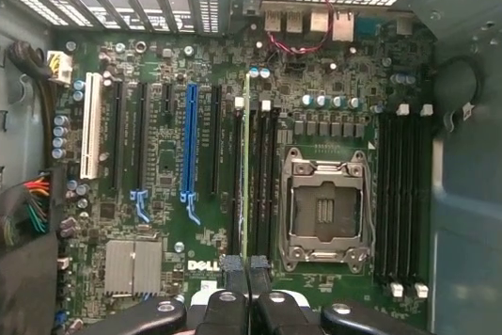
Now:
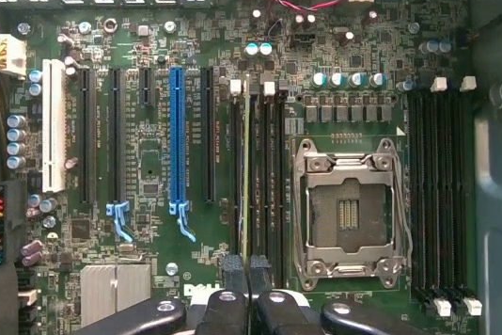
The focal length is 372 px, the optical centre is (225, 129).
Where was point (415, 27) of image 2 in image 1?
[388, 62]
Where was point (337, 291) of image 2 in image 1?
[313, 273]
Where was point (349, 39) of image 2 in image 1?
[333, 69]
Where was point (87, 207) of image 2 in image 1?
[114, 193]
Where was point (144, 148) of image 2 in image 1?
[162, 147]
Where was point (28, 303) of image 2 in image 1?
[62, 267]
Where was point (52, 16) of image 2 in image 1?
[93, 37]
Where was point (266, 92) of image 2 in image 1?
[263, 108]
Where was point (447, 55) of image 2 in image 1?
[413, 86]
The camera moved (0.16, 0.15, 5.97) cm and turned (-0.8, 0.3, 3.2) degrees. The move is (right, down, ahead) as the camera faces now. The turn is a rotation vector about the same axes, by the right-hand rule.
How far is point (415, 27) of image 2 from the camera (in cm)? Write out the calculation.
In image 1: (388, 62)
Lens distortion: small
With the camera's turn undone = (388, 62) rotated by (0.8, -0.3, -3.2) degrees = (382, 48)
Disparity in x = 382 - 415 = -33 px
Pixels from centre = 382 - 225 = 157 px
Depth = (focal length * move right - pixels from centre * move ahead) / disparity = (372 * 0.16 - 157 * 5.97) / (-33) = (59.52 - 937.29) / (-33) = -877.77 / (-33) = 26.6 cm
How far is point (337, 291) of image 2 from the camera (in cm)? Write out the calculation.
In image 1: (313, 273)
Lens distortion: small
With the camera's turn undone = (313, 273) rotated by (0.8, -0.3, -3.2) degrees = (318, 262)
Disparity in y = 262 - 291 = -29 px
Pixels from centre = 262 - 129 = 133 px
Depth = (focal length * move down - pixels from centre * move ahead) / disparity = (372 * 0.15 - 133 * 5.97) / (-29) = (55.8 - 794.01) / (-29) = -738.21 / (-29) = 25.5 cm
